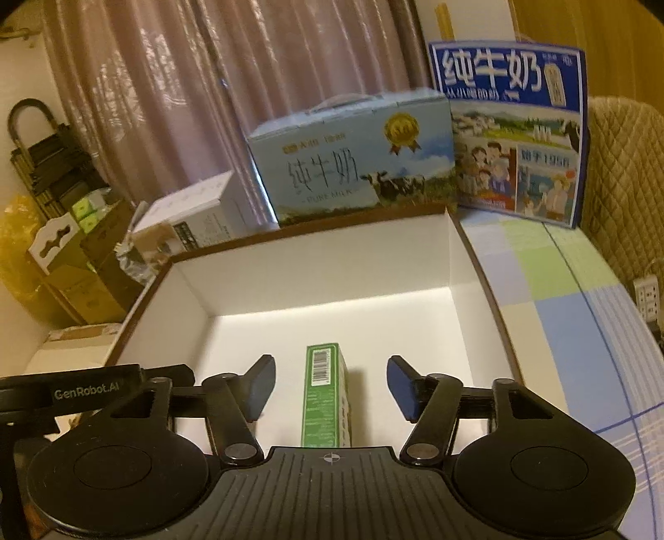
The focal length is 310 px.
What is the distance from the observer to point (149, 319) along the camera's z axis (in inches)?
12.27

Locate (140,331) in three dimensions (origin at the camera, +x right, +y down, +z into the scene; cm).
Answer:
(-21.1, 4.8, 29.6)

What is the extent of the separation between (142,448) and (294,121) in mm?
427

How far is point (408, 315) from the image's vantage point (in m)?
0.350

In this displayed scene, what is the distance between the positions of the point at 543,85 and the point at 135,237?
2.141 feet

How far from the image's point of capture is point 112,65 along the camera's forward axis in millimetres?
959

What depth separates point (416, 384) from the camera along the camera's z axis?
3.82 inches

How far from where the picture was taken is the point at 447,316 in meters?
0.334

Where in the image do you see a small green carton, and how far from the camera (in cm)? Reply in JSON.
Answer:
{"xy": [326, 395], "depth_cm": 23.9}

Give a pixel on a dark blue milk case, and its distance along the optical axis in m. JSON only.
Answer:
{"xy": [515, 133], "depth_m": 0.347}

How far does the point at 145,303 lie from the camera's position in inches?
12.26

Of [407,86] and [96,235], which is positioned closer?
[96,235]

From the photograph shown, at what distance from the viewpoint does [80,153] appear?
1287 millimetres

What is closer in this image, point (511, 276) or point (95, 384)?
point (95, 384)

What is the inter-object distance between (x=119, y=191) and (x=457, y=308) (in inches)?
74.95

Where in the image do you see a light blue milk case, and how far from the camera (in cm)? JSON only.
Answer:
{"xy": [353, 162], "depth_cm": 39.4}

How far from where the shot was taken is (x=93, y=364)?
2.818 ft

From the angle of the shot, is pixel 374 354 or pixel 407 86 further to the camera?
pixel 407 86

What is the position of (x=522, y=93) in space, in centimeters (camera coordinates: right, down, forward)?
(25.6, -26.1, 29.8)

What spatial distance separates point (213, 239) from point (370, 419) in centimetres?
35.6
